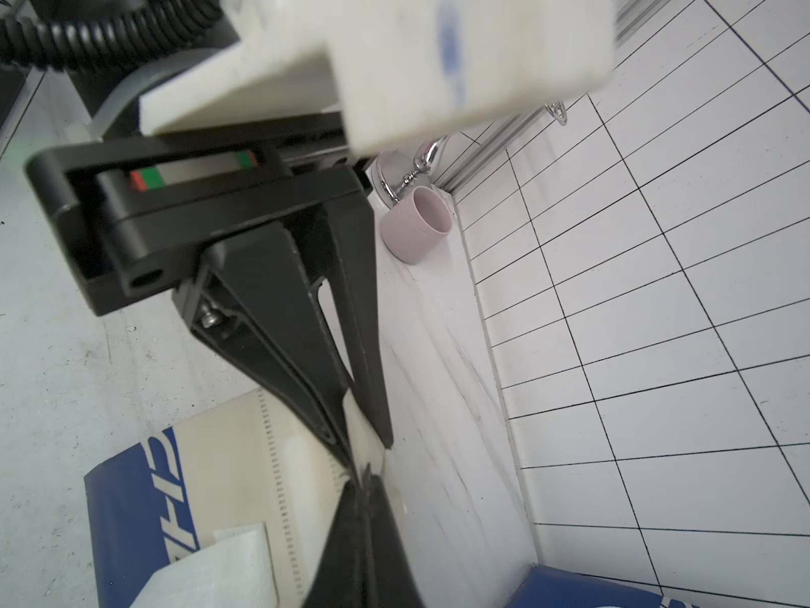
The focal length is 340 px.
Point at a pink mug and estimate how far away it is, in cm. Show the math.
Position in the image: (417, 224)
Endpoints: (389, 250), (443, 199)
Span in the image = √((443 − 389)² + (250 − 199)²) = 74 px
Physical span ≈ 12.7 cm
Depth = focal length × physical span / span in the image = 340 × 12.7 / 74 = 58.4 cm
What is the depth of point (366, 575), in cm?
6.2
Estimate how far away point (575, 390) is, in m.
0.537
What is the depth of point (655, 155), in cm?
50.5
